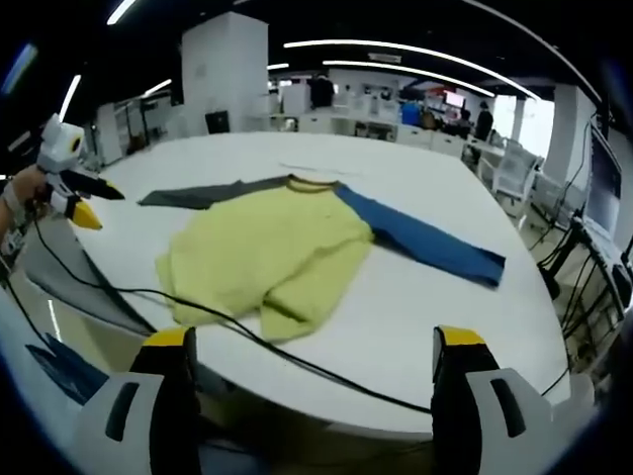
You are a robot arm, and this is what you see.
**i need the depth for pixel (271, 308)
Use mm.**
243 mm

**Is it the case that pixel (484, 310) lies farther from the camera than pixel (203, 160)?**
No

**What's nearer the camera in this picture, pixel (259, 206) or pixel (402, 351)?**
Pixel (402, 351)

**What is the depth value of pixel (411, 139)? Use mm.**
2035 mm

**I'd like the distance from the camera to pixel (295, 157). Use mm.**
739 mm

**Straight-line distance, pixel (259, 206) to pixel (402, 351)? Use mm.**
374 mm

